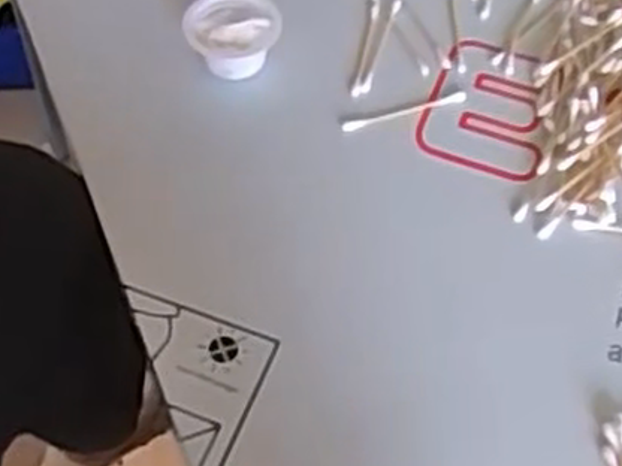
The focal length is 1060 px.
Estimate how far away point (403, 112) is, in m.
0.598
